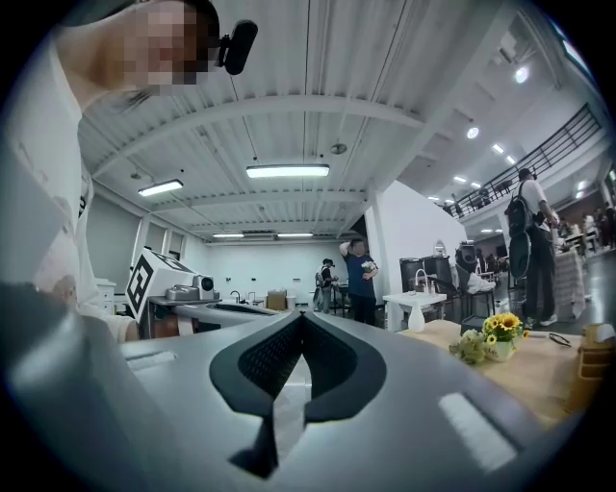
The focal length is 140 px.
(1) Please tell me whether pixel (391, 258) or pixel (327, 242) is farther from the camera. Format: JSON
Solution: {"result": "pixel (327, 242)"}
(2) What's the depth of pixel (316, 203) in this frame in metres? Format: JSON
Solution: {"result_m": 3.56}
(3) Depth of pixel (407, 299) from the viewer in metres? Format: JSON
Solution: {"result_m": 1.44}
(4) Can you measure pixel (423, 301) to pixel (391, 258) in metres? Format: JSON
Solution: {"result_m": 1.03}
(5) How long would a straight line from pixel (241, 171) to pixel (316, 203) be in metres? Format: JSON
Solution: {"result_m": 1.91}
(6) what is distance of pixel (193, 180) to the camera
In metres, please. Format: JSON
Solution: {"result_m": 2.26}
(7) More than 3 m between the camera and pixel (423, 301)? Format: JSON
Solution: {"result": false}
